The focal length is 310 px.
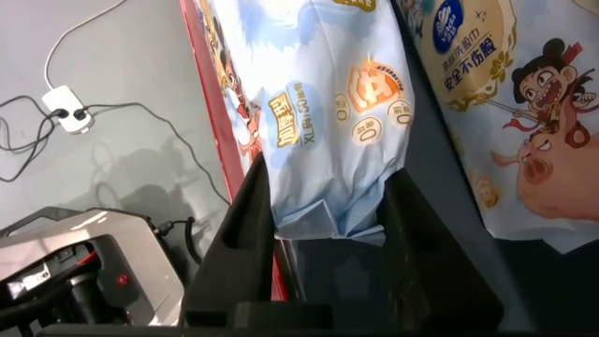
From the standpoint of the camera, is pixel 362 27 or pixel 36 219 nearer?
pixel 362 27

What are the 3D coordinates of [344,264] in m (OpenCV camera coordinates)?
(0.029, 0.058, 0.188)

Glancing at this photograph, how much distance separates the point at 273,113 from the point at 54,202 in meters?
1.259

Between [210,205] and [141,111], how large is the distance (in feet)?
1.422

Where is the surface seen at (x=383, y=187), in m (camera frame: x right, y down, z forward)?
(0.028, 0.006, 0.100)

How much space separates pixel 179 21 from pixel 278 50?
131.3 centimetres

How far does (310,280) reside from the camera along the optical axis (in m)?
0.185

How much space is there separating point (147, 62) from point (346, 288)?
1.244 m

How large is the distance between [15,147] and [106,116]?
0.321 meters

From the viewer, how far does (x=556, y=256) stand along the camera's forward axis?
0.202m

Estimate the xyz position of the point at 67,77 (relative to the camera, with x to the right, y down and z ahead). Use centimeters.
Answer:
(-85.9, -34.5, 114.6)

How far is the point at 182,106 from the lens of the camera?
1.125 m

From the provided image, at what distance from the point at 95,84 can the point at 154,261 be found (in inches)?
29.59

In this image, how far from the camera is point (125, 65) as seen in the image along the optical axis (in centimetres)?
116.0

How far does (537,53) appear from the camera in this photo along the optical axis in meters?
0.141

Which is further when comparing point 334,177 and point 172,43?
point 172,43

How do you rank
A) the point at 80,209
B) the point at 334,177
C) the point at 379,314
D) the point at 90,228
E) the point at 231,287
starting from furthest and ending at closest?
the point at 80,209 → the point at 90,228 → the point at 379,314 → the point at 334,177 → the point at 231,287

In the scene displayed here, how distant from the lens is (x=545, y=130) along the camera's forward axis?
147 mm

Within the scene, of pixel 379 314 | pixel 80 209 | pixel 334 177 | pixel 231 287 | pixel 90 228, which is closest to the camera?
pixel 231 287

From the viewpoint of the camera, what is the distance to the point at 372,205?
0.101 meters

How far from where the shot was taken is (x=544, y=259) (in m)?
0.201

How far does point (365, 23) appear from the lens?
10.1 centimetres

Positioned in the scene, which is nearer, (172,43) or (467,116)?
(467,116)
